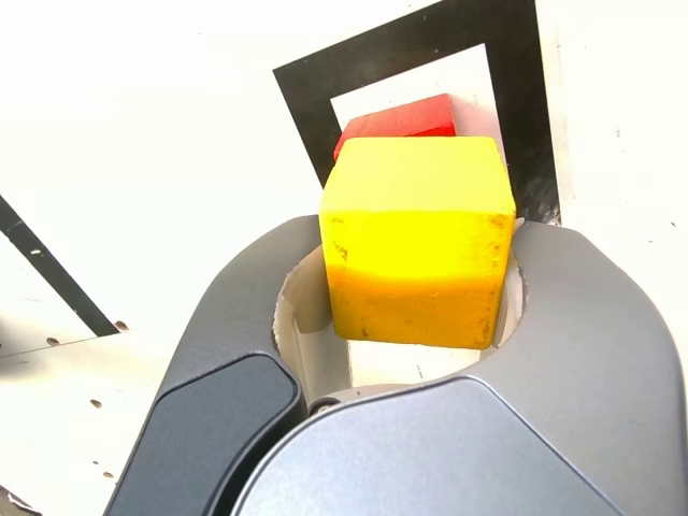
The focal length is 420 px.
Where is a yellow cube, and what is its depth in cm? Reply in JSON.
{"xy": [416, 210], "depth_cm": 8.6}
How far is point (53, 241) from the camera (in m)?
0.24
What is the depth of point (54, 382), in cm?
32.0
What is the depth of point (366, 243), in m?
0.09
